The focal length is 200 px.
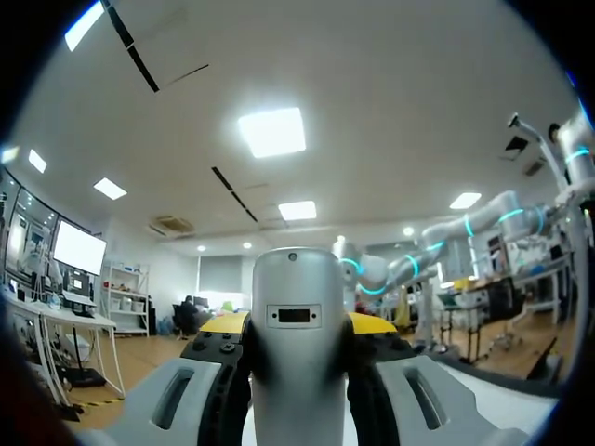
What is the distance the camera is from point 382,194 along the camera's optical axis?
3088 mm

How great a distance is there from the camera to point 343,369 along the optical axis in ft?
0.250

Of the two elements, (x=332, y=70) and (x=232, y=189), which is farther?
(x=232, y=189)

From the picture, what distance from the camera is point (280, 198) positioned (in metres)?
3.101

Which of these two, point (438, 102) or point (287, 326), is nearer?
point (287, 326)

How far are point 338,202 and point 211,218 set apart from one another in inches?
95.13

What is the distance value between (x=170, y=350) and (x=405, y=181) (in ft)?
16.356

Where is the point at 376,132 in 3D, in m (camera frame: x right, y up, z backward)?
(0.817, 1.074, -1.880)

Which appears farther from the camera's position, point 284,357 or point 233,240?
point 233,240

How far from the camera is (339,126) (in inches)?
72.15

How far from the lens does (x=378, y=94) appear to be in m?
1.417

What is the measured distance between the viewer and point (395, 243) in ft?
16.121

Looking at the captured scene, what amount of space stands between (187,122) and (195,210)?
1.971 meters

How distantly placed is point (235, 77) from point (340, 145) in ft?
4.475

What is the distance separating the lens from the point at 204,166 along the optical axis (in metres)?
2.204

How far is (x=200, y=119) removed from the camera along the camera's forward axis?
1542 mm

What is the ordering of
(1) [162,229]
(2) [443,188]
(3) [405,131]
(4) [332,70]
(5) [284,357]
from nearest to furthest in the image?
(5) [284,357]
(4) [332,70]
(3) [405,131]
(2) [443,188]
(1) [162,229]

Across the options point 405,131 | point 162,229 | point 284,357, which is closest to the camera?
point 284,357

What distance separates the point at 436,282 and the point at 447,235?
5244mm

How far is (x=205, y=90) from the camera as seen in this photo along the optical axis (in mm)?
1256

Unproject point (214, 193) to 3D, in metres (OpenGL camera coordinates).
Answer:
(-1.349, 0.551, -2.790)

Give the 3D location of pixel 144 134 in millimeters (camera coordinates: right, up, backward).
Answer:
(-1760, 1067, -1477)

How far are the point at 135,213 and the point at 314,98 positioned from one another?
3918 millimetres
